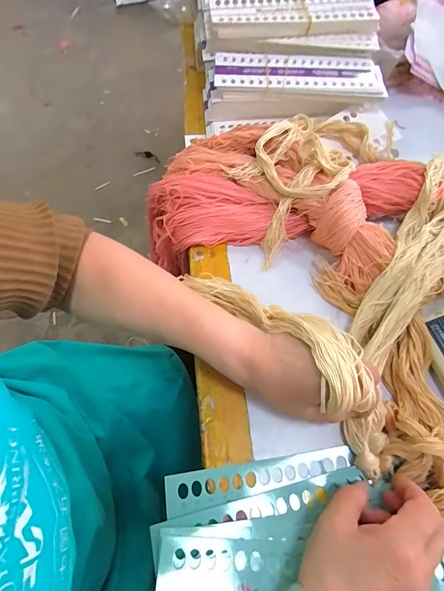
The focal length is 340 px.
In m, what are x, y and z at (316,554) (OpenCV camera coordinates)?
(0.071, 0.196, 0.259)

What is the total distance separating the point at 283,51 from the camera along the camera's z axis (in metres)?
0.54

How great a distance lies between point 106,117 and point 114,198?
0.41m

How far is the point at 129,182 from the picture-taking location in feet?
4.82

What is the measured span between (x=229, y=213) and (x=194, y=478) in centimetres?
30.6

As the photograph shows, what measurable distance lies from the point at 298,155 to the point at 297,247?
0.13 meters

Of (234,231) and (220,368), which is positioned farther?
(234,231)

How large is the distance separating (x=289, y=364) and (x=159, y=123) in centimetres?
152.0

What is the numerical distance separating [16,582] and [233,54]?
649mm

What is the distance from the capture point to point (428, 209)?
0.43 m

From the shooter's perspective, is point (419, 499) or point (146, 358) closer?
point (419, 499)

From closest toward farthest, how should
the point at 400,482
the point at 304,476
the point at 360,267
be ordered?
the point at 400,482
the point at 304,476
the point at 360,267

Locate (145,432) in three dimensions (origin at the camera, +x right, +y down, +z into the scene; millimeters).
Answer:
(-107, 193, 482)

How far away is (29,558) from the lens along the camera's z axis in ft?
0.70

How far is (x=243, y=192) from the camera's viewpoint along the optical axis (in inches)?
18.01

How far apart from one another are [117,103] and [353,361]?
5.639ft

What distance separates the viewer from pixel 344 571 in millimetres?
243

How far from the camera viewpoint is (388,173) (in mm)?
448

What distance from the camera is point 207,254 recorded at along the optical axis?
0.45 meters

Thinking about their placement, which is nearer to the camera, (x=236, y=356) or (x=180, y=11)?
(x=236, y=356)

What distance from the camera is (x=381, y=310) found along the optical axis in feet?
1.23

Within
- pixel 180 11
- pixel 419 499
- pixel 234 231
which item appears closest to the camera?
pixel 419 499

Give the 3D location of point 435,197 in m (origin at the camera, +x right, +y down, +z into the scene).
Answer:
(0.264, -0.122, 0.423)
